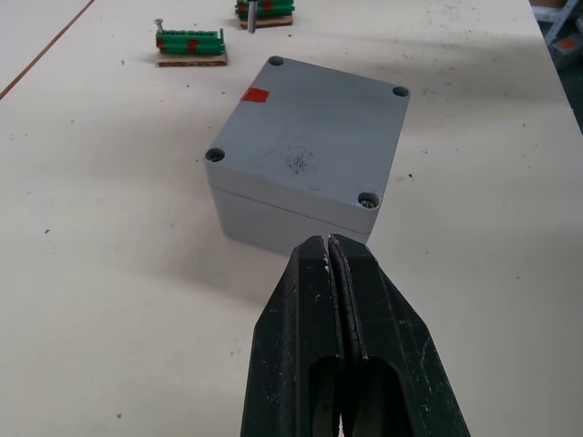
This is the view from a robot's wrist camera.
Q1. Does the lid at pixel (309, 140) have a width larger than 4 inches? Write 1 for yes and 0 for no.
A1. 0

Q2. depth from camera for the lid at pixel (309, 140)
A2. I'd estimate 5.7 inches.

